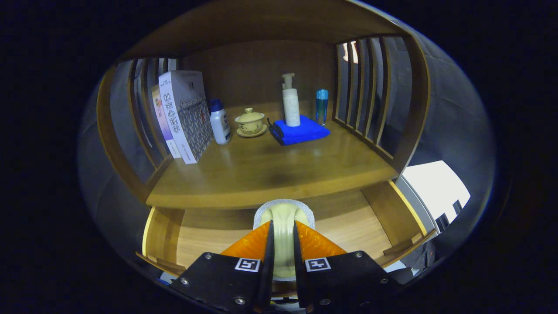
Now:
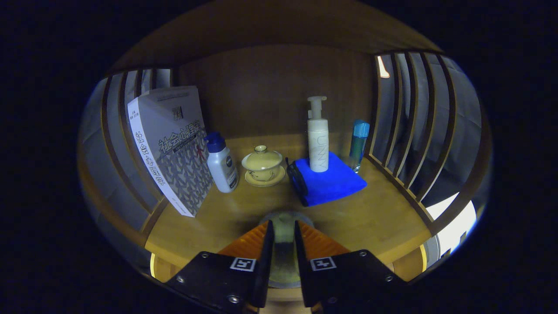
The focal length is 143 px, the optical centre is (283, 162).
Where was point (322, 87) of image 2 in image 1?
[293, 68]
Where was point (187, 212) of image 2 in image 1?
[192, 158]
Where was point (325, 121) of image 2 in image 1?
[295, 89]
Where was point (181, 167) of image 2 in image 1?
[191, 122]
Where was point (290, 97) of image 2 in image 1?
[269, 76]
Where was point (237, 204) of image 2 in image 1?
[230, 152]
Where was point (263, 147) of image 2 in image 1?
[250, 109]
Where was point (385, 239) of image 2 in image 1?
[347, 166]
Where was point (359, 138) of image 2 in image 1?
[322, 100]
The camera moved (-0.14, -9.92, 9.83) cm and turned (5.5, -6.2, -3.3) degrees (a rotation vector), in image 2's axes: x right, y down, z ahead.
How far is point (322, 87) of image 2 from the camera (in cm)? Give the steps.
Same point in image 1: (293, 68)
Lens distortion: too large to triangulate
Depth ≈ 28.2 cm
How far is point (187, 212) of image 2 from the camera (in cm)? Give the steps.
Same point in image 1: (192, 158)
Lens distortion: too large to triangulate
Depth ≈ 20.0 cm
